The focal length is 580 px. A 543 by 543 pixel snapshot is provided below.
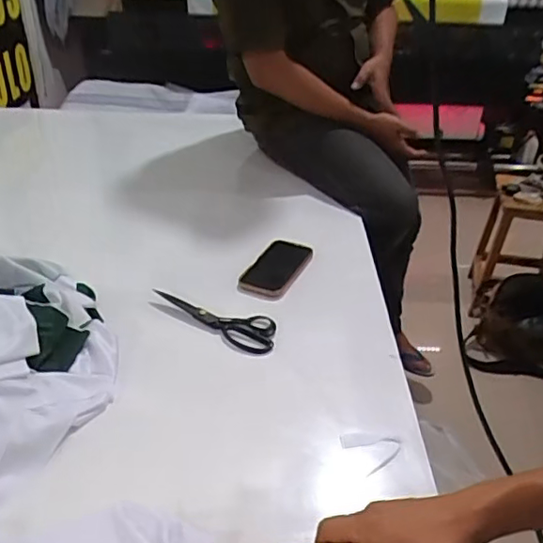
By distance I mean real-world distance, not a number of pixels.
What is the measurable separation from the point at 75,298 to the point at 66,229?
0.732 meters

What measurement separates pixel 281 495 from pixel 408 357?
4.294ft

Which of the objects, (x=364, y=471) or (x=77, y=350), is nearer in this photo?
(x=364, y=471)

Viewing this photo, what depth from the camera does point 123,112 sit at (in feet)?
6.183

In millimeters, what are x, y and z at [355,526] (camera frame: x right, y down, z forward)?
(67, 204, 463)

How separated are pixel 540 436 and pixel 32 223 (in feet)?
5.991

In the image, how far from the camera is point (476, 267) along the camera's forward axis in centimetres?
266.0

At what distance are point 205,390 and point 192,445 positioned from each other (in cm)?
8.9

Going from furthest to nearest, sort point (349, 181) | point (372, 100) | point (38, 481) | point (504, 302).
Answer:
point (504, 302)
point (372, 100)
point (349, 181)
point (38, 481)

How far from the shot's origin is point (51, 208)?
1559 mm

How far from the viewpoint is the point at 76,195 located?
1507 mm

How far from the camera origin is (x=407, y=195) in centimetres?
129.7

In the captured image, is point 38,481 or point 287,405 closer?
point 38,481

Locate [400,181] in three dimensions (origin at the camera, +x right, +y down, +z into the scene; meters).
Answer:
(0.286, -0.199, 1.275)

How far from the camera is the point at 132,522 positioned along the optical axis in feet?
2.003

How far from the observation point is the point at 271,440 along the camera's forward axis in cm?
72.3

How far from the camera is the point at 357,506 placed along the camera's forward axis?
645mm

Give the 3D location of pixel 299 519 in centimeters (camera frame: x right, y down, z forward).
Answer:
(3.0, 26.4, 61.7)

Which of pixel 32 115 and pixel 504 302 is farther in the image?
pixel 504 302

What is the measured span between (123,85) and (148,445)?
1585 millimetres

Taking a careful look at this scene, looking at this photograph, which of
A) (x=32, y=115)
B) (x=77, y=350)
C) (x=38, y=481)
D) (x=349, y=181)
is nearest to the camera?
(x=38, y=481)

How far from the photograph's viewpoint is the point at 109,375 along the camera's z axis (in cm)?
78.2

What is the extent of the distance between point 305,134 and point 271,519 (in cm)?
86.9
